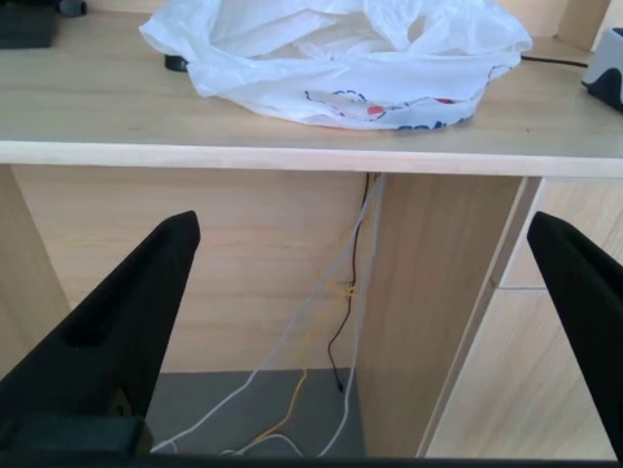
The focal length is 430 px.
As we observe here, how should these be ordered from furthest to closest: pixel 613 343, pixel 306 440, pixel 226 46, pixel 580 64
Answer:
1. pixel 306 440
2. pixel 580 64
3. pixel 226 46
4. pixel 613 343

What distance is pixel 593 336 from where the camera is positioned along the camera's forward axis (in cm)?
9.4

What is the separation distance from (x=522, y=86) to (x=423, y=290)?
1.038 ft

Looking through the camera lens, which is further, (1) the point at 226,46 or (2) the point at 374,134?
(1) the point at 226,46

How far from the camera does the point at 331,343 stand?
47.22 inches

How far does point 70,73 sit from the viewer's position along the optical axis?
1.532ft

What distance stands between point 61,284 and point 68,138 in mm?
825

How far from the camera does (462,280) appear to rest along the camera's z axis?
0.51m

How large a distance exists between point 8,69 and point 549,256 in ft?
1.84

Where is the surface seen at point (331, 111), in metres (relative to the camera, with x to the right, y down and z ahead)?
(0.017, -0.104, 0.362)

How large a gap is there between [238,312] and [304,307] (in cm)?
17.6

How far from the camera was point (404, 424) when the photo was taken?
2.439 ft

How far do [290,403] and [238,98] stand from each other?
3.259 ft

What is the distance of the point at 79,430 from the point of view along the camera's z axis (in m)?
0.07

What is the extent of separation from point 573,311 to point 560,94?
0.47 m

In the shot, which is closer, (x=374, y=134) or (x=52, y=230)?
(x=374, y=134)

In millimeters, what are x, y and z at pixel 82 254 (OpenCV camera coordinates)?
(-525, 47, 994)

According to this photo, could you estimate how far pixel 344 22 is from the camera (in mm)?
494

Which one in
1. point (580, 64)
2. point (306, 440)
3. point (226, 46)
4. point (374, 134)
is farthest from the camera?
point (306, 440)

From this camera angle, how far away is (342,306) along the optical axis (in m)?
1.11

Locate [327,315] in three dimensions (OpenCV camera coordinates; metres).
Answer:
(0.044, 0.221, 1.135)

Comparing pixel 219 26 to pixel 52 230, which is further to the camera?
pixel 52 230

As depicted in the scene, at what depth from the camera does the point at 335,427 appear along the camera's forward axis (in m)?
1.12
